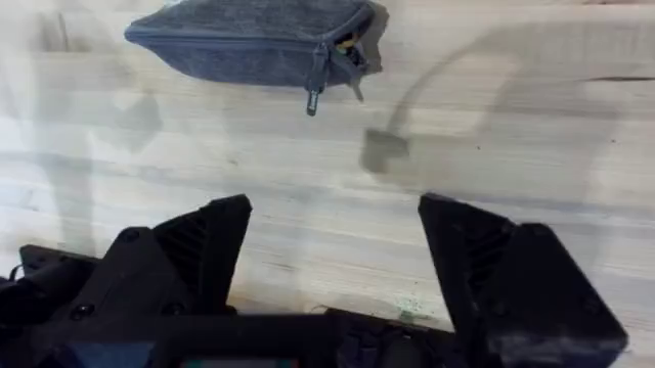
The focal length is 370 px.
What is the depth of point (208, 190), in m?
0.46
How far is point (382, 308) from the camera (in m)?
0.43
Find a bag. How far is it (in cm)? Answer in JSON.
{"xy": [251, 41], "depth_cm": 31.2}
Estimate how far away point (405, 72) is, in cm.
36.0
